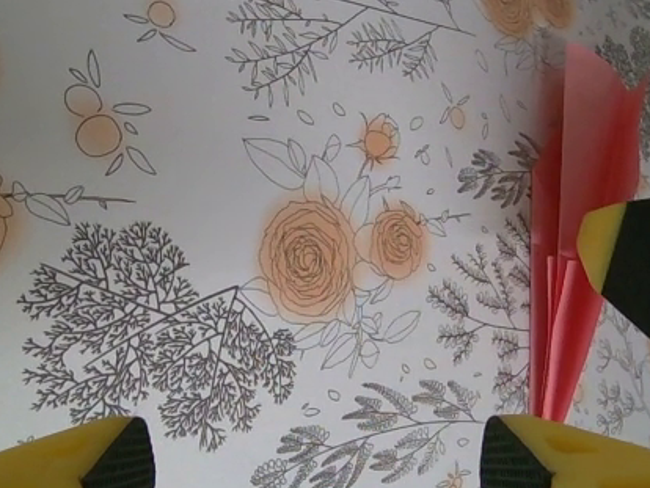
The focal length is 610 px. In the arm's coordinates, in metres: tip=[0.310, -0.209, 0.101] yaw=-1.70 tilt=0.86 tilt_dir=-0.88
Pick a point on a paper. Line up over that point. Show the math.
Paper: pixel (587, 165)
Going straight down, the gripper lands at: (114, 389)
Offset right in the picture ≈ 0.224 m
Offset up in the picture ≈ 0.086 m
Picture right, in the arm's axes = (cos(yaw), sin(yaw)) = (cos(-1.70), sin(-1.70)) = (-0.129, -0.992)
Picture up, in the arm's axes = (-sin(yaw), cos(yaw)) = (0.992, -0.129)
Move = offset right × picture right + offset up × picture up = 0.224 × (-0.129, -0.992) + 0.086 × (0.992, -0.129) = (0.056, -0.233) m
Goal = tip + move = (0.310, -0.209) + (0.056, -0.233) = (0.366, -0.442) m
Length of the move = √(0.056² + (-0.233)²) = 0.240 m
Lined up already (within 0.02 m)? 0.240 ≥ 0.02, so no
